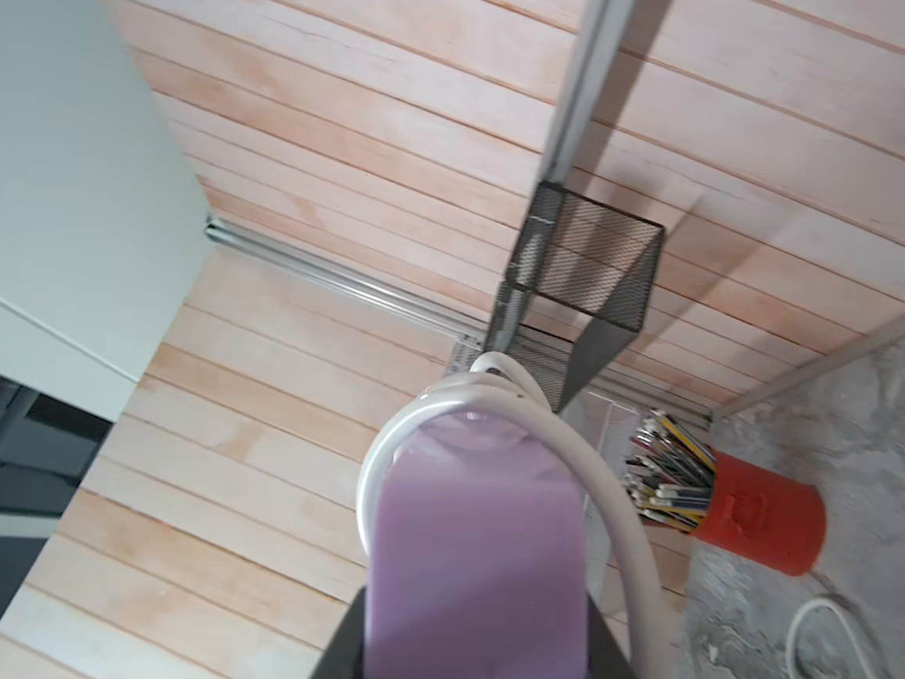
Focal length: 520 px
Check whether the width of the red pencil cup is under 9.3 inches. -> yep
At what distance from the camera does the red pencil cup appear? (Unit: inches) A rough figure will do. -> about 21 inches
